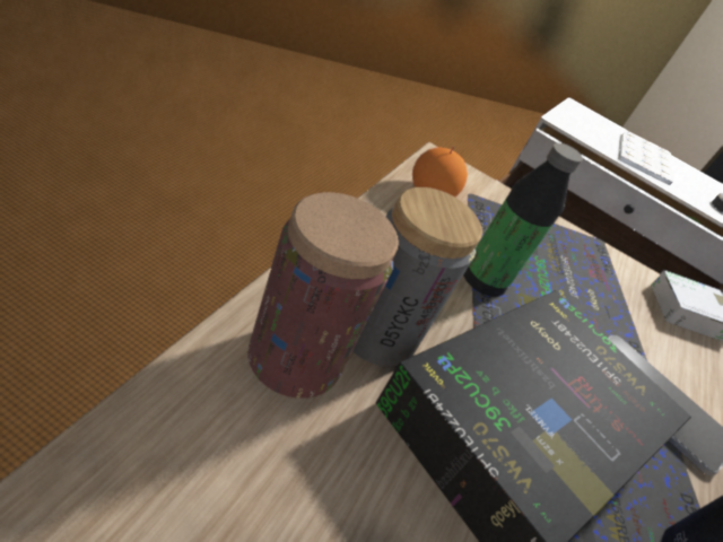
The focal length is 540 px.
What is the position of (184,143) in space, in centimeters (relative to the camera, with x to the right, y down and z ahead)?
(-64.5, -46.4, 198.7)

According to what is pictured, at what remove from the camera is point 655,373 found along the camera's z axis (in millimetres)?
584

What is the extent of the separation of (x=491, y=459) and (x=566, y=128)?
4.830 ft

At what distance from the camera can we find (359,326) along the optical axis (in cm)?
38.7

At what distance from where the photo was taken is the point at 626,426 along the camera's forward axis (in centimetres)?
44.0

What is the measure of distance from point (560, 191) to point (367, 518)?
34.1 cm

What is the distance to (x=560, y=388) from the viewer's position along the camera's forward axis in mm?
447

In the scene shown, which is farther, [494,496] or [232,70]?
[232,70]

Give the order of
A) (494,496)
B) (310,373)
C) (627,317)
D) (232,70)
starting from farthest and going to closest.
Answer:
(232,70), (627,317), (310,373), (494,496)

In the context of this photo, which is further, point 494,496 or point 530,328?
point 530,328

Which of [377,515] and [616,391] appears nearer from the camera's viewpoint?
[377,515]

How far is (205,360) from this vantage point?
0.428 meters

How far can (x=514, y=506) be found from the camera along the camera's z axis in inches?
14.01

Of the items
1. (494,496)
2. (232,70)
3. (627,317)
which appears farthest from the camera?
(232,70)

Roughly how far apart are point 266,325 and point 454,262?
14.5 cm

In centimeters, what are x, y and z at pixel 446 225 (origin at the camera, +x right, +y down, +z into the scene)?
(6.3, -3.4, 40.1)

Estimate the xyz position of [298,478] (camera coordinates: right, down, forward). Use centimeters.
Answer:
(-4.4, 14.6, 38.4)

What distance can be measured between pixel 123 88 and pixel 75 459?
209.7 cm

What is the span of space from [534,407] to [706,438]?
240 mm

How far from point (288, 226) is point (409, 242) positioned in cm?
9.1

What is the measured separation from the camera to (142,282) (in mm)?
1470

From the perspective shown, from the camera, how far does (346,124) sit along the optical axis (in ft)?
8.171

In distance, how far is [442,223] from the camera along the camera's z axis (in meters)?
0.401
